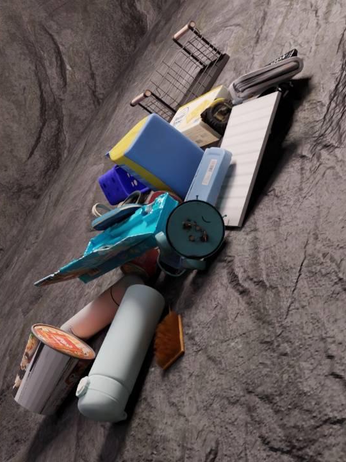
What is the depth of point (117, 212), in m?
1.122
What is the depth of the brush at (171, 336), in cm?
84.0
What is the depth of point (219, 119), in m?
1.114
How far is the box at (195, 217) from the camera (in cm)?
97.6
